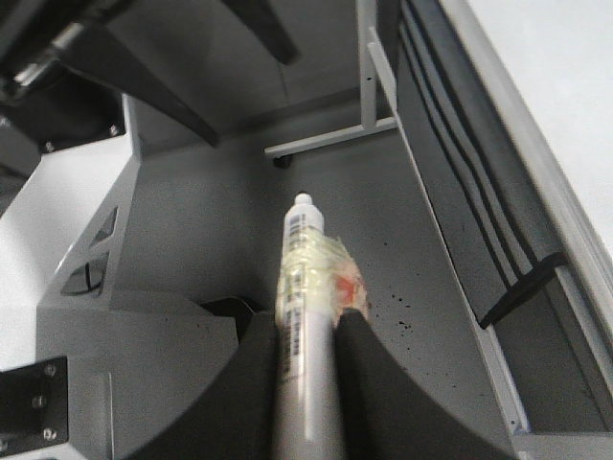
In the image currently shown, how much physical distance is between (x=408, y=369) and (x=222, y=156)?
771mm

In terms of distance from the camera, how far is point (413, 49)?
61.7 cm

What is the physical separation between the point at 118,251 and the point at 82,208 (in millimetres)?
84

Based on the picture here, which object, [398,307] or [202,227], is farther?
[202,227]

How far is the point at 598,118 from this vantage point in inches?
11.48

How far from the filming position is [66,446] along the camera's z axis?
1.212 feet

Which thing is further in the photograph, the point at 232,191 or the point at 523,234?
the point at 232,191

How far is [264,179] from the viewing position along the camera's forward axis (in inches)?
51.89

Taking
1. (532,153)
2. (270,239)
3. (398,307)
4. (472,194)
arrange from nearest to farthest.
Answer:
(532,153)
(472,194)
(398,307)
(270,239)

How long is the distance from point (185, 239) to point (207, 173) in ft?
0.67

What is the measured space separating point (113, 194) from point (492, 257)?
0.42 m

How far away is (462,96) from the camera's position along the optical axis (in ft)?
1.65

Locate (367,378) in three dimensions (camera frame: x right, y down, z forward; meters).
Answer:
(0.010, 0.028, 0.083)

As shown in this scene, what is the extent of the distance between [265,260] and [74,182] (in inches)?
28.98

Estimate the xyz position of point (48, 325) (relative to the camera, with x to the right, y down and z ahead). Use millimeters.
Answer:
(-291, 117, 526)

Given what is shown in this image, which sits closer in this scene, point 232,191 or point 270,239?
point 270,239

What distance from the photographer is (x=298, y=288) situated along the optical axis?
12.6cm

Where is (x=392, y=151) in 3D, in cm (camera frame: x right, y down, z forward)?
(22.3, -18.5, 127.8)

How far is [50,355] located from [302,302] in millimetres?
500

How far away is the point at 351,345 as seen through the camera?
9.5 cm

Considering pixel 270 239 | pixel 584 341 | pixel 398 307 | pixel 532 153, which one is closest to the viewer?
pixel 532 153

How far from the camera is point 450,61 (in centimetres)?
51.2

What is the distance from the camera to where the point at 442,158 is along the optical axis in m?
0.61
